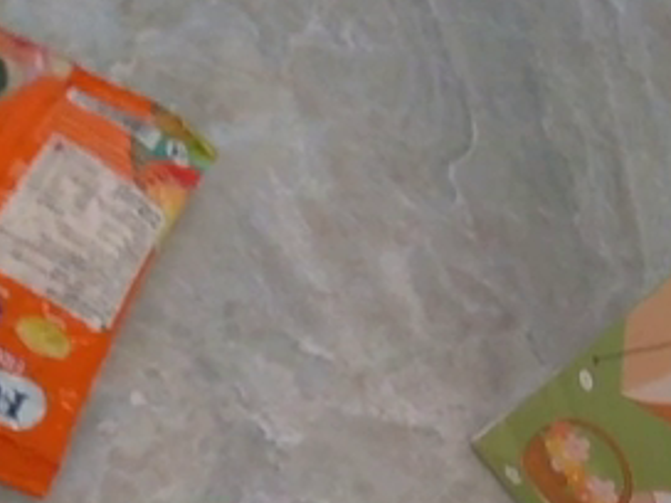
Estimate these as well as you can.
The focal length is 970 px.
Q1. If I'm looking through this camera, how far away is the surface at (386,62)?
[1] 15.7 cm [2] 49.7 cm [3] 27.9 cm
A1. 2

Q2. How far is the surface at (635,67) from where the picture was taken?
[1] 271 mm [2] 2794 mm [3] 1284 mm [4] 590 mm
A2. 4

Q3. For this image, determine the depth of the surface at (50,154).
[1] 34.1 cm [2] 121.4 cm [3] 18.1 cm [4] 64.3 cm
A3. 1

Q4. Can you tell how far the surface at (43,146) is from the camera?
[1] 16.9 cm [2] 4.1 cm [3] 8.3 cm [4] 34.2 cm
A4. 4

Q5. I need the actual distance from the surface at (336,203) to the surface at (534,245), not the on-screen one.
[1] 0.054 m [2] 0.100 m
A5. 2

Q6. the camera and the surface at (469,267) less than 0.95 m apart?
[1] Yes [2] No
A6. 1

